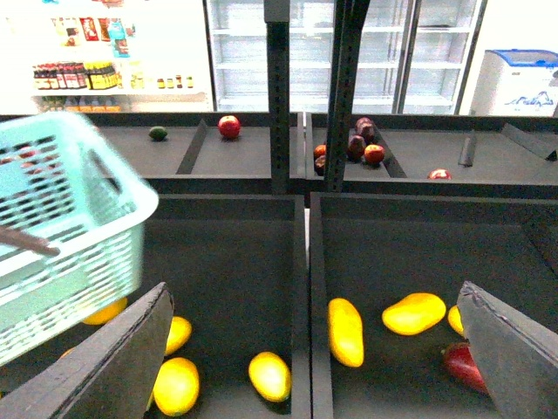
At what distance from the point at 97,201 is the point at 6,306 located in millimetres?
273

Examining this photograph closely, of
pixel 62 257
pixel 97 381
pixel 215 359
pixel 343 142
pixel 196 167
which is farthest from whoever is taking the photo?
pixel 196 167

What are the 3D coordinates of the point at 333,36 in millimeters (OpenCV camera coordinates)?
(117, -385, 748)

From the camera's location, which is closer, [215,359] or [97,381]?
[97,381]

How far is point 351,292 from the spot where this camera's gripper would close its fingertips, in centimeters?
62.6

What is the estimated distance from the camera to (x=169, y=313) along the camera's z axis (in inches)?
3.90

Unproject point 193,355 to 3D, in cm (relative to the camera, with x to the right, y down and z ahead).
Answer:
(-14.4, 23.7, 57.8)

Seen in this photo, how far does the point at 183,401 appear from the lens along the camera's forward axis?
0.488 metres

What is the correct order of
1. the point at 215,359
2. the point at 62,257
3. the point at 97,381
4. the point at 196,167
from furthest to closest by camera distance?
the point at 196,167
the point at 215,359
the point at 62,257
the point at 97,381

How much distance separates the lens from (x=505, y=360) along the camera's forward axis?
8.2 centimetres

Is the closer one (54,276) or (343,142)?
(54,276)

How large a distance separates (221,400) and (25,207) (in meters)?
0.467

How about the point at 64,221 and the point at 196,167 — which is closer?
the point at 64,221

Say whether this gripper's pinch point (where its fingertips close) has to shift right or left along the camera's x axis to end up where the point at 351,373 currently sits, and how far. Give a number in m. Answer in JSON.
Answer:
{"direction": "right", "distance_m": 0.107}

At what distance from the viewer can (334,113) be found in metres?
0.817

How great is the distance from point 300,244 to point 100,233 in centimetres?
43.2

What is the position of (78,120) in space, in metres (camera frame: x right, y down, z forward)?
(-0.328, -0.152, 0.564)

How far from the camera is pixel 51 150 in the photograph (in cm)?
59.5

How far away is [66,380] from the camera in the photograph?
0.064 meters

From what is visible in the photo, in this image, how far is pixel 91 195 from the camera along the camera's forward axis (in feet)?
2.096

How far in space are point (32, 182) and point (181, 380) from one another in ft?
1.362

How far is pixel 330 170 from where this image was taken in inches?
35.24

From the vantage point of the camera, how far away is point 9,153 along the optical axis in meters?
0.541

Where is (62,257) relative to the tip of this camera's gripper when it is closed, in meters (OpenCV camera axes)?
(-0.244, 0.025, 0.274)

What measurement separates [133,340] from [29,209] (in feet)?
2.192

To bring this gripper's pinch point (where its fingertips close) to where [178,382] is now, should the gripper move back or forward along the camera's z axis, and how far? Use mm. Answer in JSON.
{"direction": "forward", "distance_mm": 397}

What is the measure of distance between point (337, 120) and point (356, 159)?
0.451 metres
